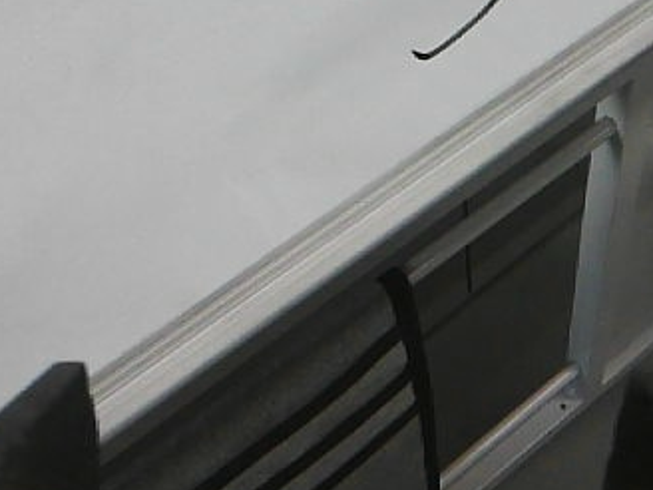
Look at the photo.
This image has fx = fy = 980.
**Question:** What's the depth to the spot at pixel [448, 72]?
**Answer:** 0.332 m.

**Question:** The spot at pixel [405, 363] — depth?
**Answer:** 0.478 m.

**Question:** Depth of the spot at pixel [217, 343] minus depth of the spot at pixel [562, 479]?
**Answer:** -0.802 m.

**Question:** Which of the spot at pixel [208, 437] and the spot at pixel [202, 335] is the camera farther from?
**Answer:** The spot at pixel [208, 437].

